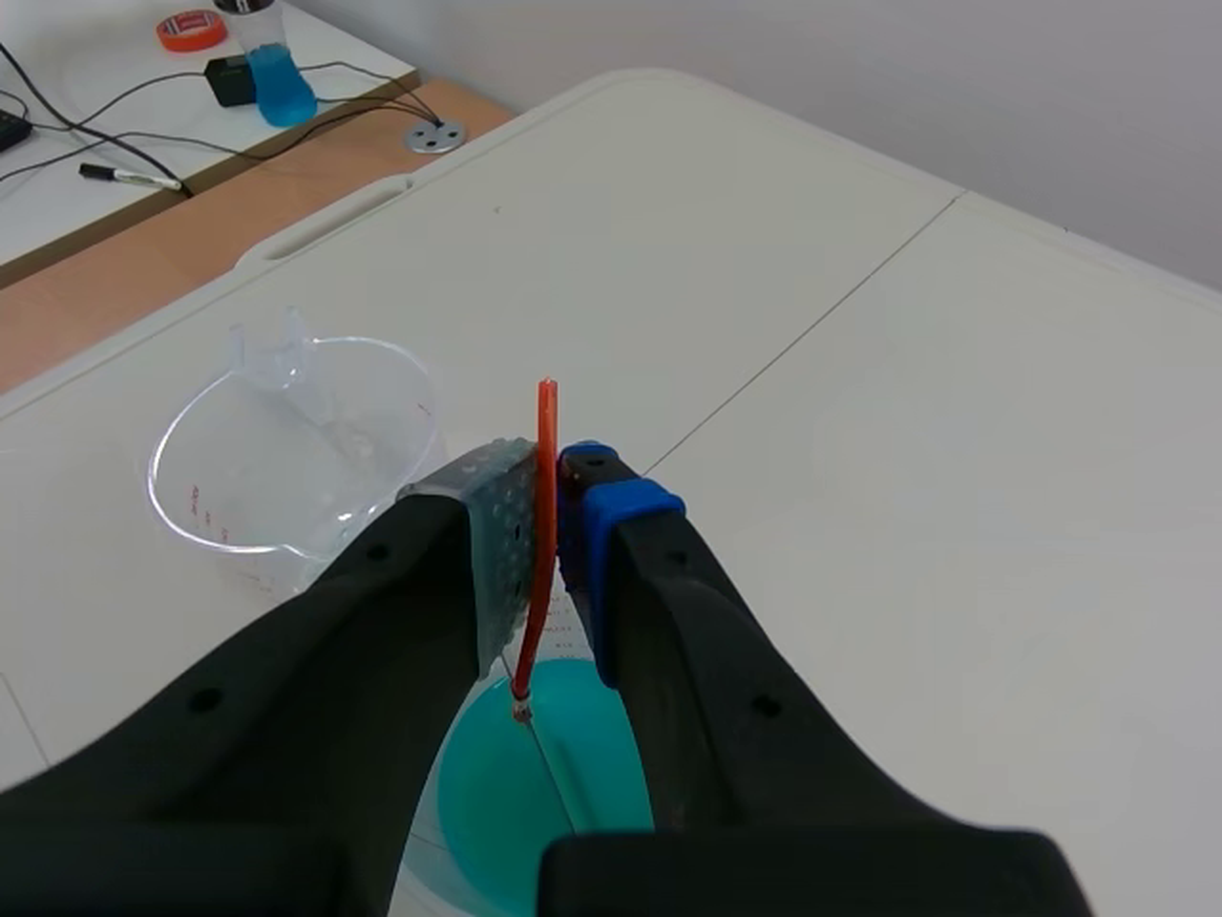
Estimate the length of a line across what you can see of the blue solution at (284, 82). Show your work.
True size ≈ 5.8 cm
Endpoints: (257, 96), (300, 75)
Size in pixels = √((300 - 257)² + (96 - 75)²) = 48 px
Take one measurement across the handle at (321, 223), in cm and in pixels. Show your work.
True size ≈ 12.1 cm
Endpoints: (241, 266), (409, 177)
Size in pixels = √((409 - 241)² + (266 - 177)²) = 190 px
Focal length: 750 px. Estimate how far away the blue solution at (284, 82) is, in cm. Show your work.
Depth = focal length × true size / size in pixels = 750 × 5.8 / 48 = 90.6 cm
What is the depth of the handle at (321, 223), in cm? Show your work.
Depth = focal length × true size / size in pixels = 750 × 12.1 / 190 = 47.8 cm
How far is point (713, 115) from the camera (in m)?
0.509
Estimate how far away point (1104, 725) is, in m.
0.266
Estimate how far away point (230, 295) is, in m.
0.411
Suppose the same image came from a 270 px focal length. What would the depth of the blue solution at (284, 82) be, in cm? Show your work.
Depth = focal length × true size / size in pixels = 270 × 5.8 / 48 = 32.6 cm
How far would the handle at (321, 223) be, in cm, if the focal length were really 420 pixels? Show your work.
Depth = focal length × true size / size in pixels = 420 × 12.1 / 190 = 26.7 cm
